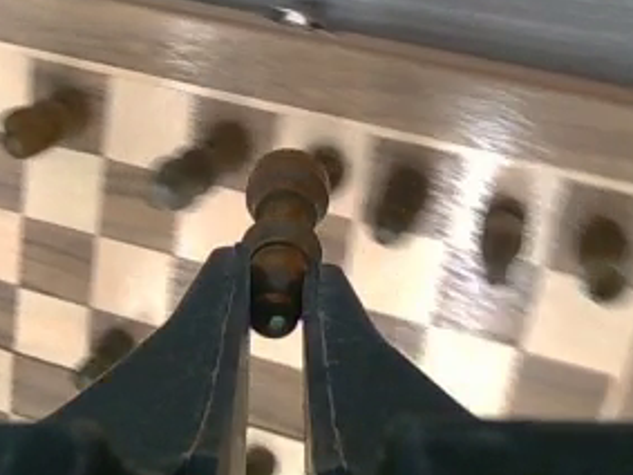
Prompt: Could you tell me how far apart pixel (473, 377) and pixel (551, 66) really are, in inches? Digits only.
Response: 4.2

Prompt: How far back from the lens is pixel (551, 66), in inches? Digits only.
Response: 11.1

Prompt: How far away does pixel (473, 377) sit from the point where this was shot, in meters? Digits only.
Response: 0.298

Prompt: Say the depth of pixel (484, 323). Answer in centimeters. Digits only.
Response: 29.1

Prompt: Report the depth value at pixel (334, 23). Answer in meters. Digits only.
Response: 0.293

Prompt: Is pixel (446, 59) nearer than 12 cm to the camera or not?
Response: no

